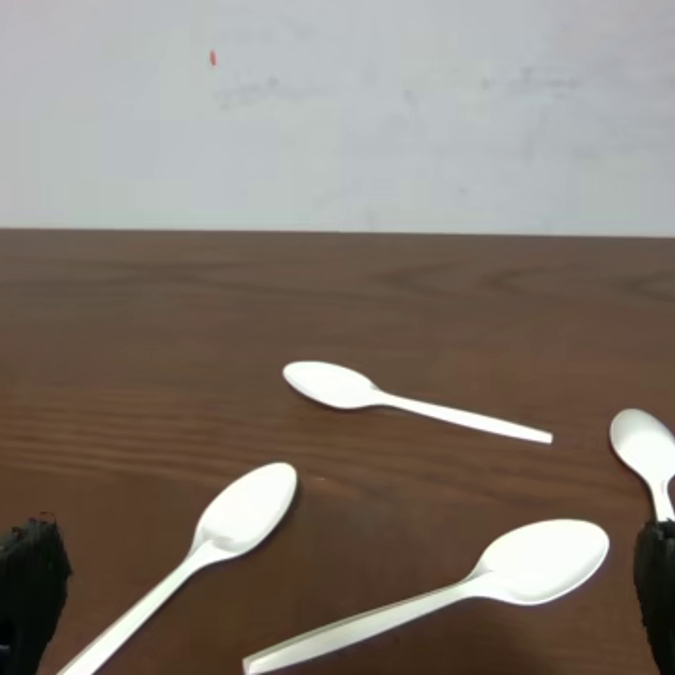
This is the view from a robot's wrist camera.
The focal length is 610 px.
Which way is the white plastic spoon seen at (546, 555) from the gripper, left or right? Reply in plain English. The lateral correction needed for the white plastic spoon seen at (546, 555) is to the right.
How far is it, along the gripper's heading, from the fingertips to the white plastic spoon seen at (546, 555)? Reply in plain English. Along the gripper's pointing direction, the white plastic spoon seen at (546, 555) lies ahead of the fingertips by 13.3cm.
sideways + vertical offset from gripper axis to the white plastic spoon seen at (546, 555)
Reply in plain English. To line the gripper up with the white plastic spoon seen at (546, 555) in its own frame, it should move 9.2cm to the right and 13.7cm down.
